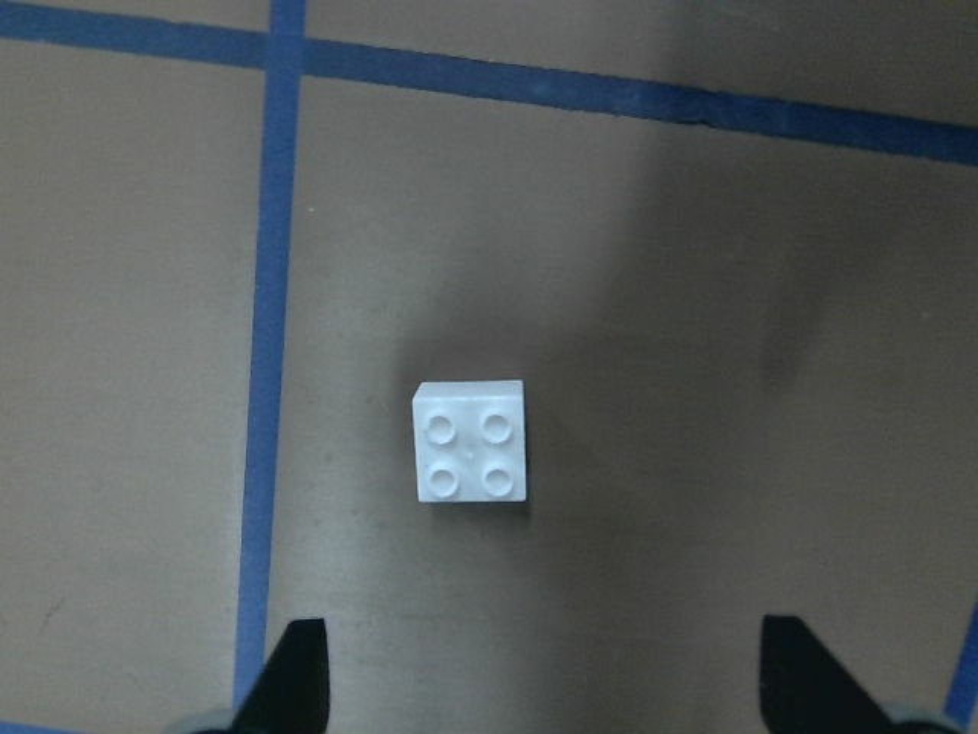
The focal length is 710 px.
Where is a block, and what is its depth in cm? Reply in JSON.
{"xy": [469, 428], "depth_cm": 18.8}
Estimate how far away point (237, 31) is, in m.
0.176
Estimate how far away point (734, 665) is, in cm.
20.8
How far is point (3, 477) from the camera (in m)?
0.204
